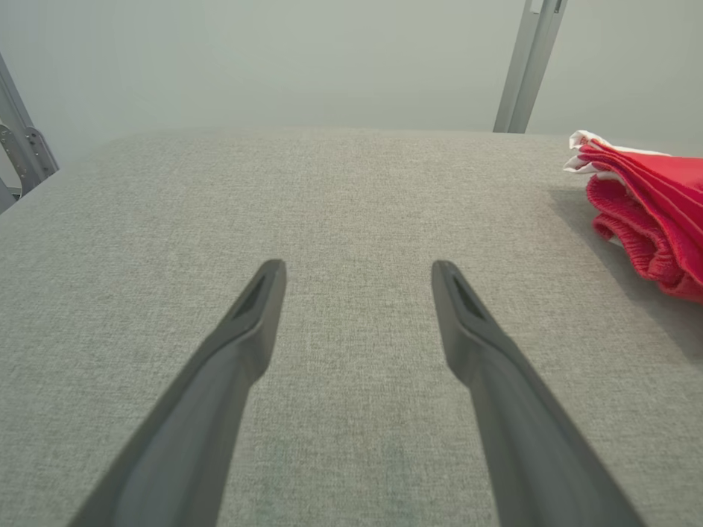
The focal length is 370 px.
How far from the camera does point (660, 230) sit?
0.647ft

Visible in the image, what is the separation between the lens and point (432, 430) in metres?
0.157

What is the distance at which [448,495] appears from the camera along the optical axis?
14.1 centimetres

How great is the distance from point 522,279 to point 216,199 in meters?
0.219

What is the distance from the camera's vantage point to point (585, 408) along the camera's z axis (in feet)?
0.536

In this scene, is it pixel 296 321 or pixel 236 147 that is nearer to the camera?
pixel 296 321

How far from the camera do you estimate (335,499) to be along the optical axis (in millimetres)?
139

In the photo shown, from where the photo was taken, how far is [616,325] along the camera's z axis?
19.5 cm

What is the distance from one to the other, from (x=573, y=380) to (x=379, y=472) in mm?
101

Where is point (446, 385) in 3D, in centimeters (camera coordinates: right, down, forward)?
(4.4, 5.6, 17.0)

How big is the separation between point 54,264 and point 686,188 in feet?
1.230

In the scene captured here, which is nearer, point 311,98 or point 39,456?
point 39,456

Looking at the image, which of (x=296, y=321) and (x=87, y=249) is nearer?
(x=296, y=321)

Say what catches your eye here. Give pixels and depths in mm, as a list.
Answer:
- garment (691, 219): 190 mm

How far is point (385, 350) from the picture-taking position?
18.1 centimetres

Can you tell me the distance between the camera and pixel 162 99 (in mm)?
640

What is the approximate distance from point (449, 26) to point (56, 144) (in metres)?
0.762

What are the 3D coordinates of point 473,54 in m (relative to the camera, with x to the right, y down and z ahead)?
(0.209, -0.359, 0.613)
